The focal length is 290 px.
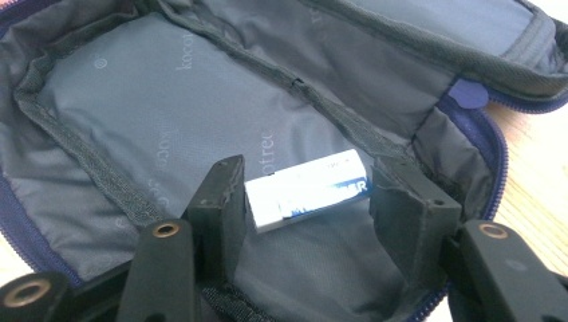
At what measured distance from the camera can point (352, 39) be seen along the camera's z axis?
13.1 centimetres

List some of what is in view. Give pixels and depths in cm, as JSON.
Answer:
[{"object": "eraser", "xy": [308, 188], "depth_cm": 9.7}]

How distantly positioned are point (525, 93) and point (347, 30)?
73 mm

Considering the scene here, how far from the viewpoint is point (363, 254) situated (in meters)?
0.107

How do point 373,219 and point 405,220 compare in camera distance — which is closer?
point 405,220

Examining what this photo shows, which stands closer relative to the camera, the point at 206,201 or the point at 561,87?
the point at 206,201

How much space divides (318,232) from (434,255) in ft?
0.131

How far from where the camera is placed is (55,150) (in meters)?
0.135

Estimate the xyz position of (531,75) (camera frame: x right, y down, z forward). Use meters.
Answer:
(0.087, -0.030, 0.102)

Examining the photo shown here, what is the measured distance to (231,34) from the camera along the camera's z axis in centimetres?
16.6

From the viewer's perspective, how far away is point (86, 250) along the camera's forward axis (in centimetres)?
10.4

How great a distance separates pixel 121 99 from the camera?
5.85 inches

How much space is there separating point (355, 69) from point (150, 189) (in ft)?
0.352

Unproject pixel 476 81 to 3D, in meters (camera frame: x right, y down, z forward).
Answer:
(0.072, -0.030, 0.108)

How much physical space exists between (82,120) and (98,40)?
54 mm

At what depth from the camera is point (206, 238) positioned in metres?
0.071

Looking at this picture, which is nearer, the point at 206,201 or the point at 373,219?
the point at 206,201

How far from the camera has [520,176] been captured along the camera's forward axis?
0.135 meters
